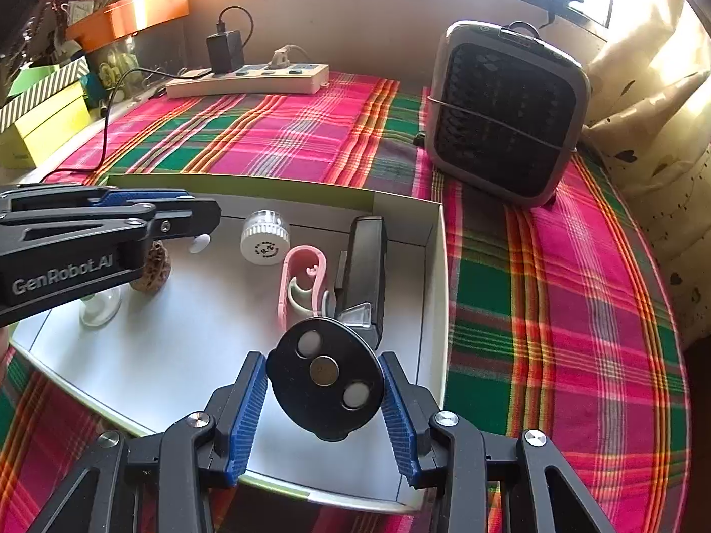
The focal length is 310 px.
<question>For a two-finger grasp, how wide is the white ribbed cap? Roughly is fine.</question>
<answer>1 inch</answer>
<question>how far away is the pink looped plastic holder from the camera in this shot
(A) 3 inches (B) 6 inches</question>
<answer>B</answer>
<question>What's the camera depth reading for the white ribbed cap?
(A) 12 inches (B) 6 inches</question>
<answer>B</answer>
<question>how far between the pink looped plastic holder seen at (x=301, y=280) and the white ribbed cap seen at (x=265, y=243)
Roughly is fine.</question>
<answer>1 inch</answer>
